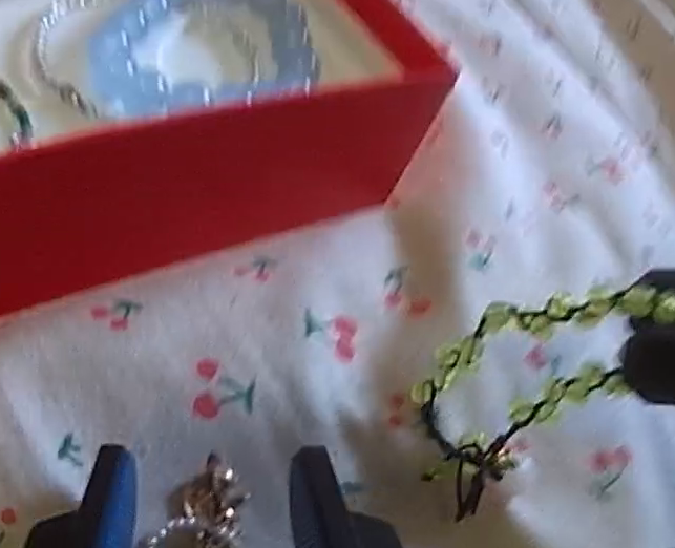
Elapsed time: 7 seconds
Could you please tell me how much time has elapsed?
7 seconds
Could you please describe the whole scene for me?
A red box with a pale interior holds a light blue beaded loop and other jewelry, and it rests on white fabric printed with cherries. To the right, a dark tip meets a loop of green beads on black cord. At the bottom, two dark gripper jaws sit open around a small shiny metallic piece.
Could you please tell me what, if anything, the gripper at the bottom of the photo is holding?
The gripper at the bottom is open and doesn't appear to be holding anything, though a small metallic piece lies between its jaws.
Estimate depth: the spot at <198, 539>. Use a full sentence.
The camera sees the spot at <198, 539> at a depth of 126 mm.
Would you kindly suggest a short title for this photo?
Sorting jewelry on patterned fabric
Camera-to-spot at pixel <4, 512> range? Use a full sentence.
The spot at pixel <4, 512> lies at roughly 113 mm from the camera.
does the red box at <68, 212> exceed 90 mm in distance from the camera
yes
